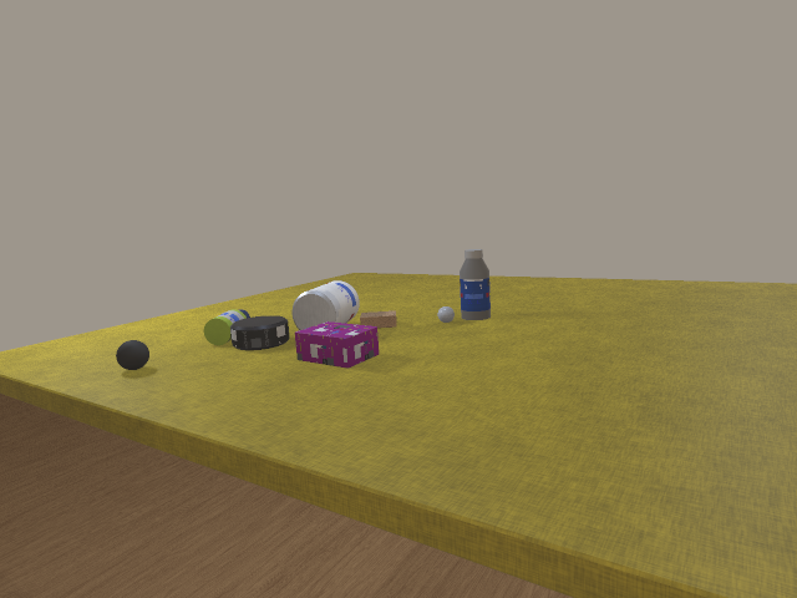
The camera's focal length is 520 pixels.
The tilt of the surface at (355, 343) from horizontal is 89°.
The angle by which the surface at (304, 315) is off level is 90°.
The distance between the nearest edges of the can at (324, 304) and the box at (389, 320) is 0.9 cm.
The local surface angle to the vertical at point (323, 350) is 0°.
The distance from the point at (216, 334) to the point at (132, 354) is 13.8 cm.
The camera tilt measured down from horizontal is 10°.
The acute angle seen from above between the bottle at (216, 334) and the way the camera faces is 5°.
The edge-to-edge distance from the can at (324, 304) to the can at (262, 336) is 1.0 cm.
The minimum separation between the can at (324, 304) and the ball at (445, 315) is 13.6 cm.
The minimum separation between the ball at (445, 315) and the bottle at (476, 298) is 2.1 cm.
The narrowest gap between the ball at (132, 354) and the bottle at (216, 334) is 9.9 cm.
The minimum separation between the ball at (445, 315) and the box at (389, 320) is 6.8 cm.
